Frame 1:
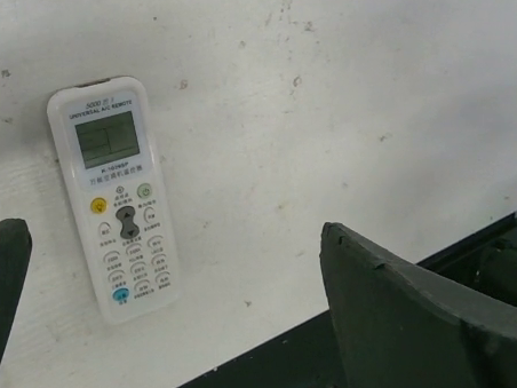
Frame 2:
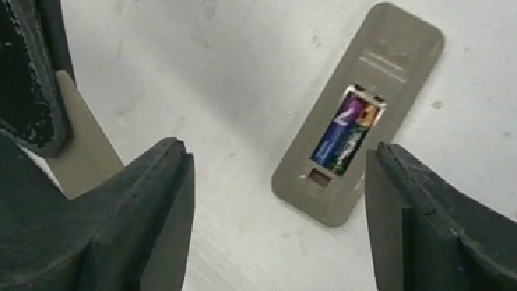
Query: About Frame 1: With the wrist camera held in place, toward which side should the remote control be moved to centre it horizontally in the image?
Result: Right.
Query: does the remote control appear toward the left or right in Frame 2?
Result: Right.
